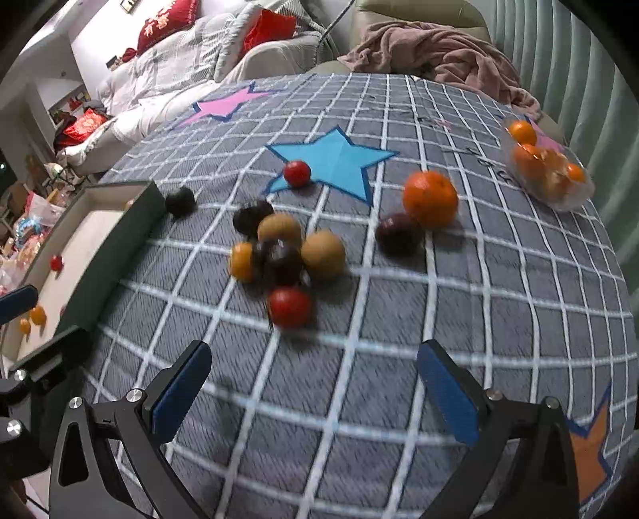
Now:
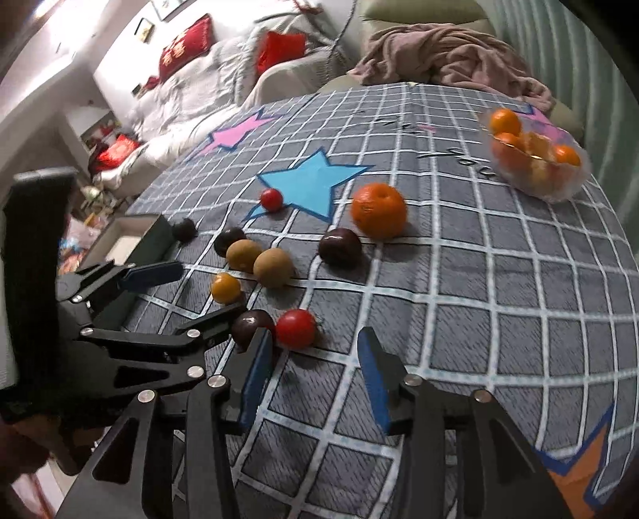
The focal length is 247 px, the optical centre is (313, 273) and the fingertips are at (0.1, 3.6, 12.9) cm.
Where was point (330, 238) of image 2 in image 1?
[393, 222]
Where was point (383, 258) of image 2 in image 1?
[435, 248]
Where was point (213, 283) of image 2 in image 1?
[231, 266]
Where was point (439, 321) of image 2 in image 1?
[493, 312]
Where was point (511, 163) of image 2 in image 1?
[529, 171]
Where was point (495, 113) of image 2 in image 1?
[515, 123]
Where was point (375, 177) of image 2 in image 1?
[406, 165]
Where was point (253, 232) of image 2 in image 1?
[279, 209]
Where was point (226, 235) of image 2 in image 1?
[254, 209]
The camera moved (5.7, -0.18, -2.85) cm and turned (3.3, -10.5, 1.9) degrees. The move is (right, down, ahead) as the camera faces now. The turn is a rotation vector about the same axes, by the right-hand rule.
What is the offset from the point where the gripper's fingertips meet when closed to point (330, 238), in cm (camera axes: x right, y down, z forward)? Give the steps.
In image 1: (393, 222)
Lens distortion: small
With the camera's turn undone = (393, 222) rotated by (-3.3, 10.5, -1.9) degrees = (444, 230)
Shift in x = 444 - 330 = 114 px
Pixels from centre = 444 - 313 = 131 px
Depth = (focal length · move right - pixels from centre · move ahead) / shift = (247 · 5.7 - 131 · (-2.85)) / 114 = (1407.9 - (-373.35)) / 114 = 1781.25 / 114 = 15.6 cm
Right of the camera = (x - centre x) · depth / focal length = (330 - 313) · 15.6 / 247 = 1.1 cm
Down from the camera = (y - centre y) · depth / focal length = (238 - 273) · 15.6 / 247 = -2.2 cm
From the fingertips = (right, down, depth) - fingertips = (1.1, -2.2, 15.6) - (0.1, 3.6, 12.9) = (1.0, -5.8, 2.7) cm
Would closing now pinch that exact spot? no
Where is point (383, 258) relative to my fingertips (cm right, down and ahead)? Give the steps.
In image 1: (435, 248)
Lens distortion: too large to triangulate
Depth ≈ 15.4 cm
Right of the camera = (x - centre x) · depth / focal length = (383 - 313) · 15.4 / 247 = 4.4 cm
Down from the camera = (y - centre y) · depth / focal length = (258 - 273) · 15.4 / 247 = -0.9 cm
From the fingertips = (right, down, depth) - fingertips = (4.4, -0.9, 15.4) - (0.1, 3.6, 12.9) = (4.3, -4.5, 2.5) cm
Would closing now pinch that exact spot? no
